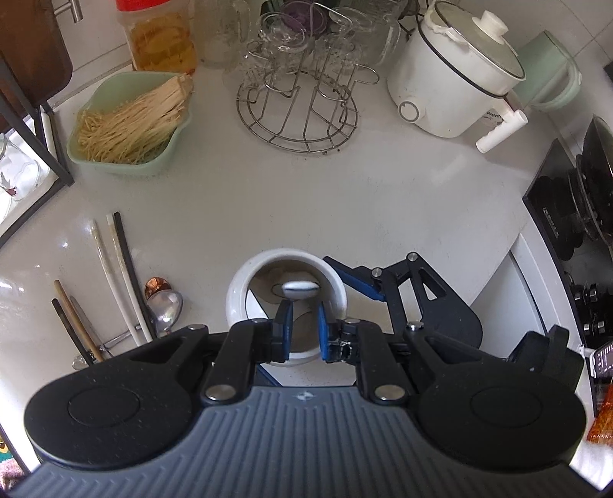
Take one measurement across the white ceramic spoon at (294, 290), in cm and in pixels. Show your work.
Real span: about 2.0 cm
Edges: (281, 291), (318, 290)
Apparent span = sqrt((318 - 281)^2 + (291 - 290)^2) = 37 px
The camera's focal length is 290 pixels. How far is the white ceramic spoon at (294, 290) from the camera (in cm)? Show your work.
Distance from the camera = focal length * real span / apparent span = 290 * 2.0 / 37 = 15.7 cm
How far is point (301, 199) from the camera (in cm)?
32.8
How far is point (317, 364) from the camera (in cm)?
27.6
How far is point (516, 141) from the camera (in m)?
0.498
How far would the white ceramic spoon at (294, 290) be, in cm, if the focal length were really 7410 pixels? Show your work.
Distance from the camera = focal length * real span / apparent span = 7410 * 2.0 / 37 = 400.5 cm
